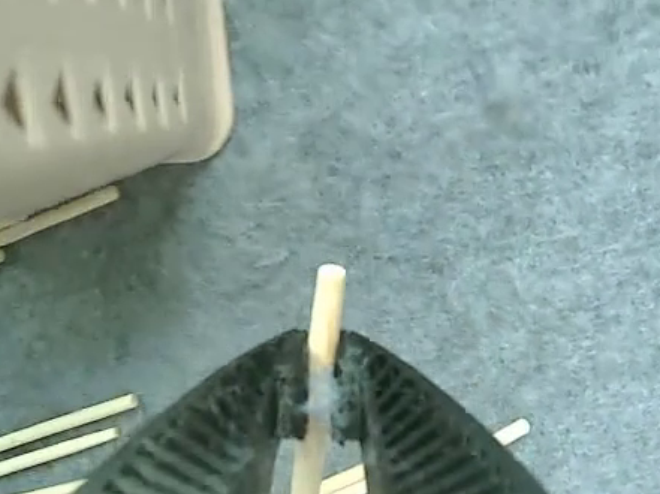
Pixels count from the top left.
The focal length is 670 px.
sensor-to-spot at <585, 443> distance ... 25 centimetres
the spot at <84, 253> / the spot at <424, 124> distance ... 14 centimetres
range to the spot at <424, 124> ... 23 centimetres
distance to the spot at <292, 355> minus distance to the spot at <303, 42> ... -11 centimetres
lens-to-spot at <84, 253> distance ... 26 centimetres
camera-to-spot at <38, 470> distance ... 28 centimetres
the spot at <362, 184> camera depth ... 24 centimetres
